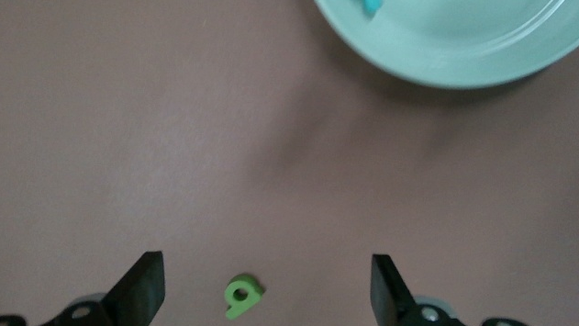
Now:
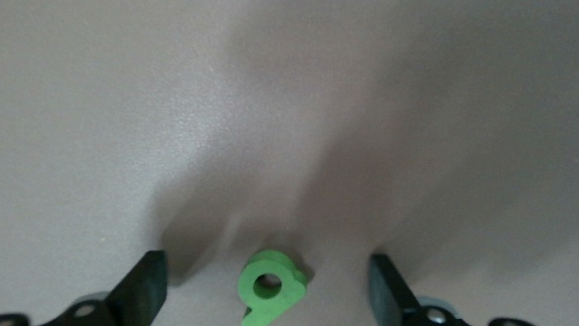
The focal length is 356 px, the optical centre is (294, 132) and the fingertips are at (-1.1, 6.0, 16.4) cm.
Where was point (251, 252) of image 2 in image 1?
[233, 275]
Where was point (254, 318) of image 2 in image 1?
[232, 311]
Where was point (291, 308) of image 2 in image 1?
[253, 306]
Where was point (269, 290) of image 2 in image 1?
[241, 297]
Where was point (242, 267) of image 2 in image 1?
[227, 284]
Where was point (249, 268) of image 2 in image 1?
[231, 285]
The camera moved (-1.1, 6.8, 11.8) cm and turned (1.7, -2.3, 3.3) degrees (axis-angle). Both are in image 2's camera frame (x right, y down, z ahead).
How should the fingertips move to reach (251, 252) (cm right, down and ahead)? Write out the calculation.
Match in image 1: (233, 275)
Lens distortion: small
Without the rotation = (233, 275) rotated by (-1.7, 2.3, -3.3) degrees = (256, 289)
Parallax in y = 289 - 252 = 37 px
Pixels from centre = 289 - 132 = 157 px
Depth = (focal length × move down - pixels from centre × move ahead) / parallax = (356 × 6.8 - 157 × 11.8) / 37 = (2420.8 - 1852.6) / 37 = 568.2 / 37 = 15.4 cm
Right of the camera = (x - centre x) × depth / focal length = (251 - 294) × 15.4 / 356 = -1.9 cm
Down from the camera = (y - centre y) × depth / focal length = (252 - 132) × 15.4 / 356 = 5.2 cm
From the fingertips = (right, down, depth) - fingertips = (-1.9, 5.2, 15.4) - (-1.1, 6.0, 16.4) = (-0.8, -0.8, -1.0) cm
Would the fingertips close on that exact spot? yes
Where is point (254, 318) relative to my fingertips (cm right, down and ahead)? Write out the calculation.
Match in image 1: (232, 311)
Lens distortion: small
Without the rotation = (232, 311) rotated by (-1.7, 2.3, -3.3) degrees = (257, 326)
Parallax in y = 326 - 318 = 8 px, too small to triangulate
Depth ≈ 14.4 cm
Right of the camera = (x - centre x) × depth / focal length = (254 - 294) × 14.4 / 356 = -1.6 cm
Down from the camera = (y - centre y) × depth / focal length = (318 - 132) × 14.4 / 356 = 7.5 cm
From the fingertips = (right, down, depth) - fingertips = (-1.6, 7.5, 14.4) - (-1.1, 6.0, 16.4) = (-0.5, 1.5, -2.0) cm
Would the fingertips close on that exact spot? maybe
